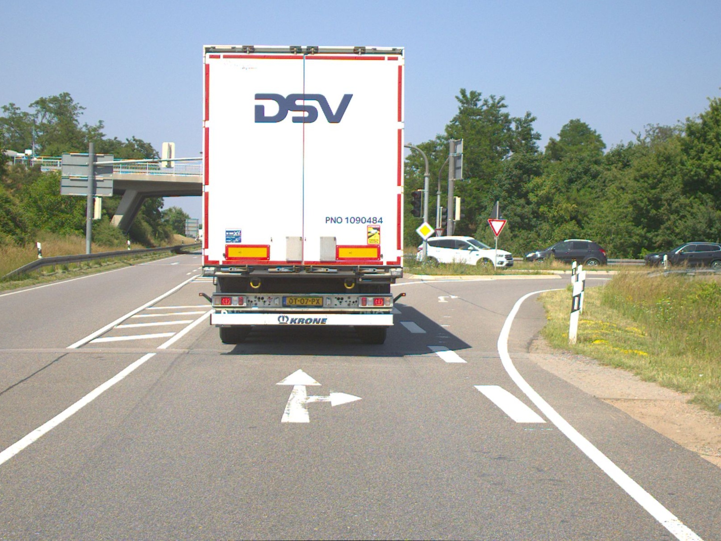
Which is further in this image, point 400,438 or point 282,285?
point 282,285

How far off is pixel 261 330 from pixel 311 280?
1.28 m

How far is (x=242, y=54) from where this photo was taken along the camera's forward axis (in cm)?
1928

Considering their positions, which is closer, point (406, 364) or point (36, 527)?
point (36, 527)

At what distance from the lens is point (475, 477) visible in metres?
10.1

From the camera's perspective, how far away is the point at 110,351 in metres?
20.0

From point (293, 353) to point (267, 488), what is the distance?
10.6 m

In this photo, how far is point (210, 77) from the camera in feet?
63.2

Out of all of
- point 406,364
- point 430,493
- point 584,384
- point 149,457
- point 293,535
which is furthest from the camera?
point 406,364

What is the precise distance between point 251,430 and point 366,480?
2.68 metres

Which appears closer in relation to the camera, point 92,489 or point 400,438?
point 92,489

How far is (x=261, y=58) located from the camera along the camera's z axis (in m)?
19.3

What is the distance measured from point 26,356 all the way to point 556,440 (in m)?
9.20

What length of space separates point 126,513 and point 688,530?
3.04 meters

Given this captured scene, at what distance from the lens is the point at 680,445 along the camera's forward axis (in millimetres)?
11632

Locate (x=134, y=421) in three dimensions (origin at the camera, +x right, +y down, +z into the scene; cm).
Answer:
(-187, 124, 1274)

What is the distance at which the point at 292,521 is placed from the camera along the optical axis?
8.33 m

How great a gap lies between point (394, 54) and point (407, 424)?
25.0ft

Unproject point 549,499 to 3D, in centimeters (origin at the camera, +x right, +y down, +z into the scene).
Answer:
(111, 134, 911)

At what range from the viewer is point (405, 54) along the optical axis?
19.3 meters

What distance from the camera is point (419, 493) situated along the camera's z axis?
365 inches

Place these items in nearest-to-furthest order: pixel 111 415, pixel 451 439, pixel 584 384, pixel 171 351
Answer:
1. pixel 451 439
2. pixel 111 415
3. pixel 584 384
4. pixel 171 351

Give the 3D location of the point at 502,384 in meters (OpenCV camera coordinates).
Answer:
(1.49, 1.19, 16.30)
